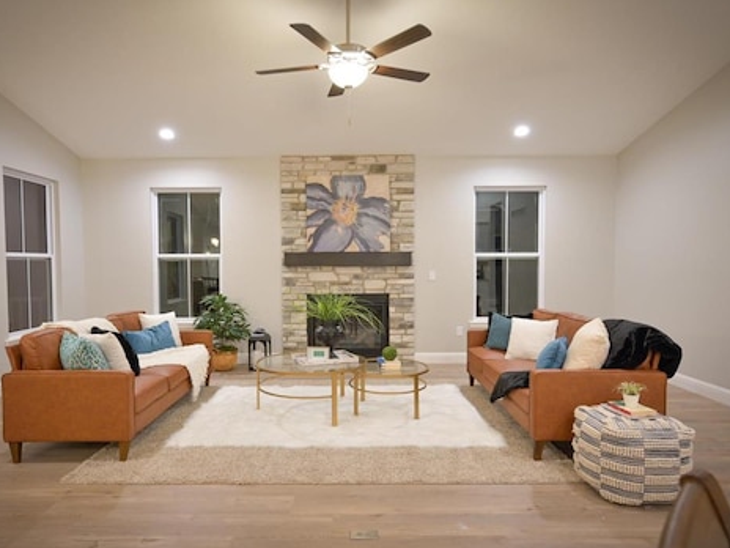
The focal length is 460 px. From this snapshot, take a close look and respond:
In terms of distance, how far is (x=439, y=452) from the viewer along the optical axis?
3.16m

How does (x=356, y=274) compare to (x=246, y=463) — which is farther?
(x=356, y=274)

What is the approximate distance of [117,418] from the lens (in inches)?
116

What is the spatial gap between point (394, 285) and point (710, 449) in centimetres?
356

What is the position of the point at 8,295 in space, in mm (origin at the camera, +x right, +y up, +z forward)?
(-3781, -225, 4738)

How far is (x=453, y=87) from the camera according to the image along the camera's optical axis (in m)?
4.65

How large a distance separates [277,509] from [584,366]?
2.21 metres

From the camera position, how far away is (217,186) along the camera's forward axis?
5999 mm

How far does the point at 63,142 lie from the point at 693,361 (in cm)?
742

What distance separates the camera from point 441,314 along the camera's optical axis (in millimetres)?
6130

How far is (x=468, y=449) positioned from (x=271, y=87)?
373cm

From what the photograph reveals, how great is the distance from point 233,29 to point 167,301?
3.77 metres

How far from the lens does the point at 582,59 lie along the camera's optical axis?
422 centimetres

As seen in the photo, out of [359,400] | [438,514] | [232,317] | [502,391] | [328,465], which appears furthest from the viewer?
[232,317]

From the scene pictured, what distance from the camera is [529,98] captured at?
486 cm

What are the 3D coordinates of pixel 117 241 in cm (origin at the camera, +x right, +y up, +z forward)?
(-328, 43, 597)

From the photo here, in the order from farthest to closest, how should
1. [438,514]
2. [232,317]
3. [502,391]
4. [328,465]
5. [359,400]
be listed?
[232,317] → [359,400] → [502,391] → [328,465] → [438,514]

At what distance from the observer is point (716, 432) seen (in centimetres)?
366

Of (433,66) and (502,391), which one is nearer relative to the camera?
(502,391)

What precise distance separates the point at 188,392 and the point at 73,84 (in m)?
3.16

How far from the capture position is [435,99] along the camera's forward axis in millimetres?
4859

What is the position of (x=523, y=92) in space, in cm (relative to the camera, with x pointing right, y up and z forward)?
(158, 183, 474)

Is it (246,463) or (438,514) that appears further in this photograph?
(246,463)
